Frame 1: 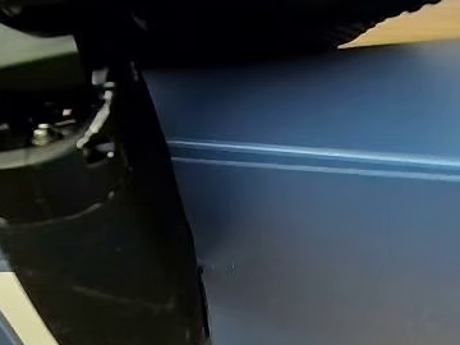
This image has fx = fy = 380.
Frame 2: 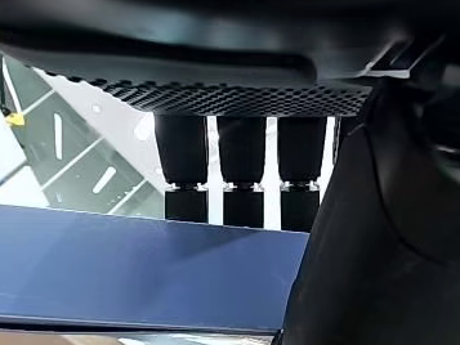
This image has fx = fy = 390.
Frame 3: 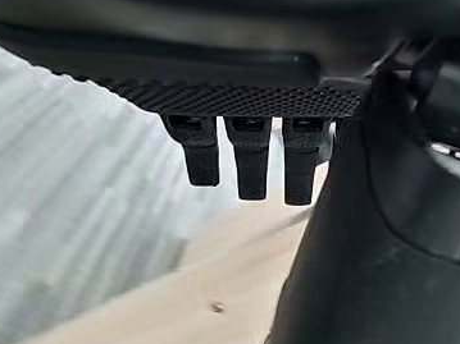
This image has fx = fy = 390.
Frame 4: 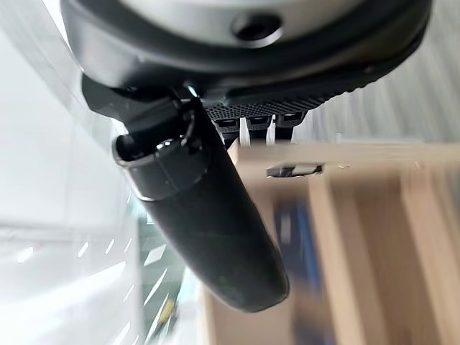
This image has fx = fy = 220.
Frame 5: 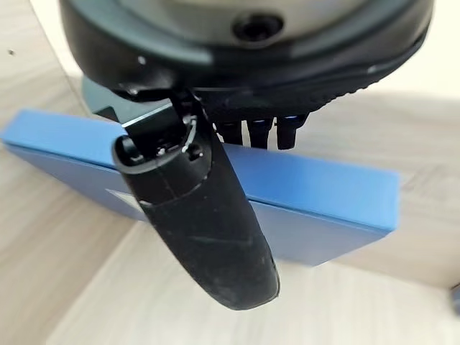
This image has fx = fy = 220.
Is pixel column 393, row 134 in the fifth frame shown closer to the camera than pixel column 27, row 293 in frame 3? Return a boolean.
true
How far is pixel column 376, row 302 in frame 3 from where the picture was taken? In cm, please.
5.9cm
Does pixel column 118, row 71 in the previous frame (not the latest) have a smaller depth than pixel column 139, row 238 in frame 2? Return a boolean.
true
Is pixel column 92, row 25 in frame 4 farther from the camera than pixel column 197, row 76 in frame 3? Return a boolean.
false
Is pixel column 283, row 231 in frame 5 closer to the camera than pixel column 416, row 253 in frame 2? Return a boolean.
false
